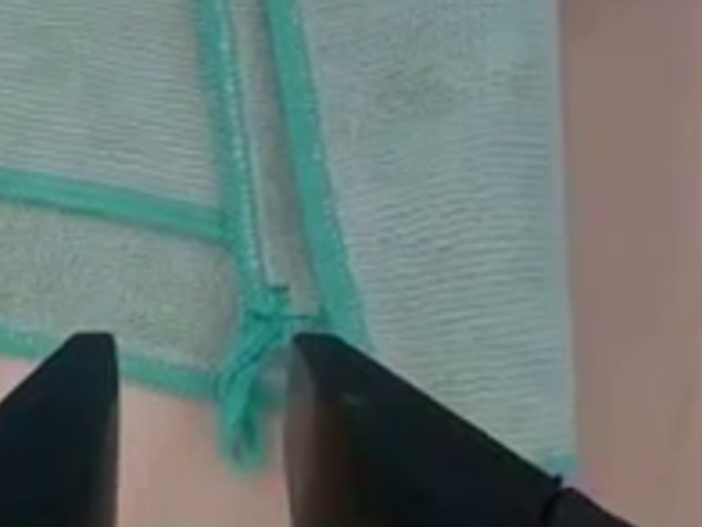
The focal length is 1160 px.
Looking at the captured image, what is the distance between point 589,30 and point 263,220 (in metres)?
0.08

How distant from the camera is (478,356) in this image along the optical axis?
0.833 ft

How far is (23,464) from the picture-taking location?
2.99 inches

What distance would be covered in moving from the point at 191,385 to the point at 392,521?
17.2 cm

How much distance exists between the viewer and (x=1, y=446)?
78mm

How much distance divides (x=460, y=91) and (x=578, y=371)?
0.210ft

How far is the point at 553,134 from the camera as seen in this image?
10.39 inches

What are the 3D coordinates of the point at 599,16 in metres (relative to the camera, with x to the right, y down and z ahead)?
(0.053, -0.055, 0.270)

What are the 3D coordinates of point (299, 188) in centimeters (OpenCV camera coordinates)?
(-1.2, -1.6, 25.4)

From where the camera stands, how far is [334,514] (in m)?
0.09

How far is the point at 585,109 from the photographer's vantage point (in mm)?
266

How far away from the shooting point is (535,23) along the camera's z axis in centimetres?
26.8

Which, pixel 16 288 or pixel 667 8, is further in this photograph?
pixel 667 8

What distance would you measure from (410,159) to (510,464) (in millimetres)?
182

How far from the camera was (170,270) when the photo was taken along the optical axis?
24.9cm

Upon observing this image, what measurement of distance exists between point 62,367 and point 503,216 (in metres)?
0.17

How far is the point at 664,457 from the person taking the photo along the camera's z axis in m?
0.26

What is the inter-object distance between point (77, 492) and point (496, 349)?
0.19m

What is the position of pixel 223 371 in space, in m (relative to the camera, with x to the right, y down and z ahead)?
(-0.027, 0.023, 0.247)
